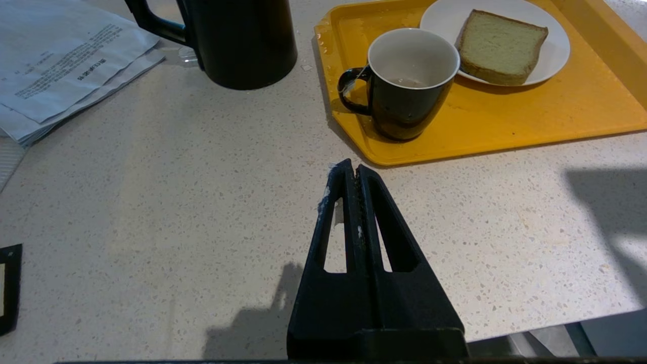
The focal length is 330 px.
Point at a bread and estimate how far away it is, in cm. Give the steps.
Pixel: (502, 41)
Endpoints: (459, 39), (538, 60)
Apparent size = √((538 - 459)² + (60 - 39)²) = 82 px
True size ≈ 10.2 cm
Distance from the camera = focal length × true size / apparent size = 330 × 10.2 / 82 = 41.0 cm
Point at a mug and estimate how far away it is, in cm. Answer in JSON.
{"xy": [407, 74], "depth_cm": 38.3}
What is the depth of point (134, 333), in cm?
29.0
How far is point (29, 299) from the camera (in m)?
0.30
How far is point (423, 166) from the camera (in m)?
0.38
